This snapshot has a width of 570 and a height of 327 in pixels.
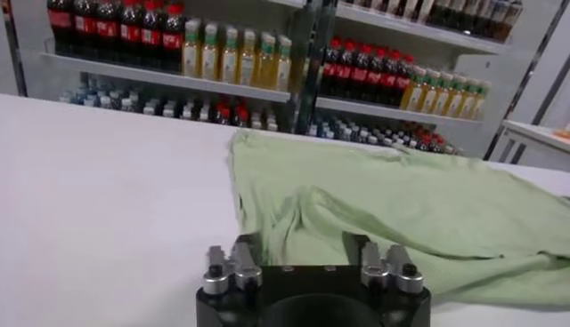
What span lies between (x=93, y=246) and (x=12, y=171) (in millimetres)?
148

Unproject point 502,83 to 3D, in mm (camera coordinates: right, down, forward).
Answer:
(1017, -395, 1368)

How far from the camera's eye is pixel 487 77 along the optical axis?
1454 millimetres

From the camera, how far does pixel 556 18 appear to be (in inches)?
46.87

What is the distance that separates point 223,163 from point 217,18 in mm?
1184

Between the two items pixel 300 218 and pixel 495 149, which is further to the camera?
pixel 495 149

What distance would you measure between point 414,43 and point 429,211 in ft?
4.80

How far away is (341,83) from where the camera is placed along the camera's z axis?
1.27 meters

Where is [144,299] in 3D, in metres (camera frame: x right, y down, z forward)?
(-0.100, 0.093, 0.203)

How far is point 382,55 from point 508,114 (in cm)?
65.5

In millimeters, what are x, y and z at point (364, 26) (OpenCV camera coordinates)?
(378, -689, 1428)

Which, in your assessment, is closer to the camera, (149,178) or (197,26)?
(149,178)

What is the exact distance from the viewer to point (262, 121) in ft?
4.43

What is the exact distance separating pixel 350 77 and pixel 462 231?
1023 millimetres

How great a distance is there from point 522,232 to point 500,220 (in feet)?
0.09

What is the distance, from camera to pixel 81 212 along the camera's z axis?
0.26 meters

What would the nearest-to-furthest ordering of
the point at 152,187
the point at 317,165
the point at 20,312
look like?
the point at 20,312, the point at 152,187, the point at 317,165

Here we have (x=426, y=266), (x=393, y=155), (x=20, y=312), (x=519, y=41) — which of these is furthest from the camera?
(x=519, y=41)

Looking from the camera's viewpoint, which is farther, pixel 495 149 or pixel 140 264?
pixel 495 149

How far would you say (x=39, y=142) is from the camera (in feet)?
1.14

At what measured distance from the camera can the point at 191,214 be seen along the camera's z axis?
11.45 inches

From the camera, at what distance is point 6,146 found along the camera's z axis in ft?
1.07

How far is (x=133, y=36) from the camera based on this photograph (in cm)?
103.9
